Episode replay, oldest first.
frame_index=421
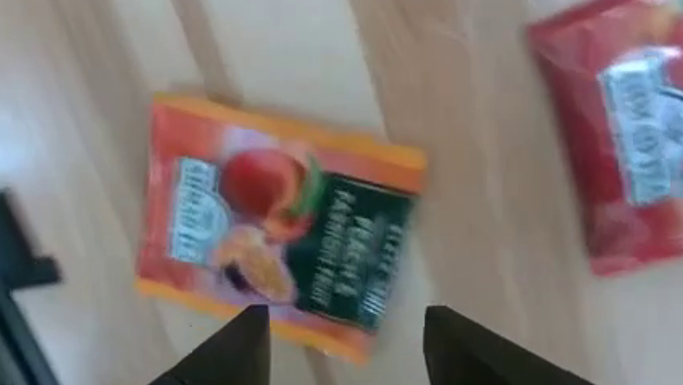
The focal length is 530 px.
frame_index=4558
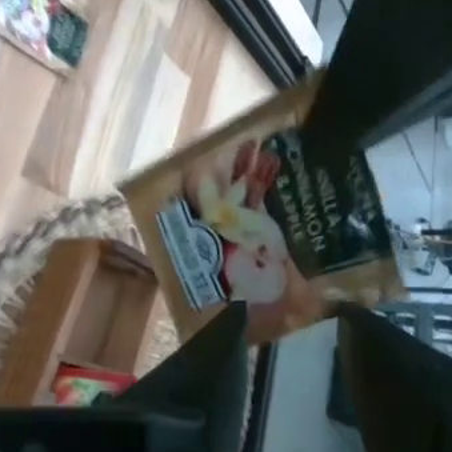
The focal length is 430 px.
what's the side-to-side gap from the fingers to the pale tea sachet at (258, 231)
0.009 m left
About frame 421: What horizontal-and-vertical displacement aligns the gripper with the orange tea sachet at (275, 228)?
0.017 m left / 0.005 m up
